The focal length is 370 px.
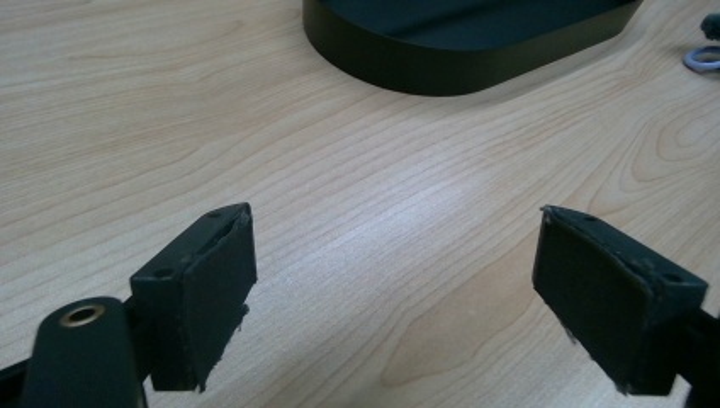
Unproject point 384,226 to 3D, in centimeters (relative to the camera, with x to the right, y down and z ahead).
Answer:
(1.1, 1.0, 16.1)

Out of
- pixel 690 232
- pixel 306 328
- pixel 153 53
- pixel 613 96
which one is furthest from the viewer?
pixel 613 96

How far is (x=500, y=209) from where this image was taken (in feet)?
0.572

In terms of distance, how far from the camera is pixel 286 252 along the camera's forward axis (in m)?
0.149

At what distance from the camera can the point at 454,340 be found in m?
0.136

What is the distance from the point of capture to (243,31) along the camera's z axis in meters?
0.235

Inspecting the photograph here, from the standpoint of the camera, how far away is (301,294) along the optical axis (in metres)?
0.139

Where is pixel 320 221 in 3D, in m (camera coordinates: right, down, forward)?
(-0.017, 0.008, 0.159)

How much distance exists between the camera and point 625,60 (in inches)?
10.68

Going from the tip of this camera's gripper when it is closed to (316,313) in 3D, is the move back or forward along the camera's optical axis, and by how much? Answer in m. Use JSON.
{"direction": "forward", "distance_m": 0.022}

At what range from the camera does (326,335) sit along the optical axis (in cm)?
13.2

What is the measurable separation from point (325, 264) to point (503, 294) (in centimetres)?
7.3

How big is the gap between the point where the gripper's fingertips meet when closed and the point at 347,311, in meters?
0.043

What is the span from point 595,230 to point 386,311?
81 mm

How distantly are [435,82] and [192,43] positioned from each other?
14.8 cm

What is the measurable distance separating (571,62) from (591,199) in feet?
0.423

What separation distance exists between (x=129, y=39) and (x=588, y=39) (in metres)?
0.308

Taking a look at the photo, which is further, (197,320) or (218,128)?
(218,128)

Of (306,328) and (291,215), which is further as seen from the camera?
(291,215)

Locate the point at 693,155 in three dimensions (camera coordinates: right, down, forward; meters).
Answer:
(0.196, -0.029, 0.215)

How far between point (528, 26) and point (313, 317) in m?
0.273

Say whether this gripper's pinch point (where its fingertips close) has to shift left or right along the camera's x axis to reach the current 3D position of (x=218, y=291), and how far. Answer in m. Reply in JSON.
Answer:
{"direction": "left", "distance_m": 0.039}

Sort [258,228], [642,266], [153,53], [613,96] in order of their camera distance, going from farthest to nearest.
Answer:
[613,96], [153,53], [258,228], [642,266]

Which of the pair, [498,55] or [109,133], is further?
[498,55]

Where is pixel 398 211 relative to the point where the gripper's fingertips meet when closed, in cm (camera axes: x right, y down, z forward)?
(0.8, -0.4, 5.4)

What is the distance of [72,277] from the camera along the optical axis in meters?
0.132

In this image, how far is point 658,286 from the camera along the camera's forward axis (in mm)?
62
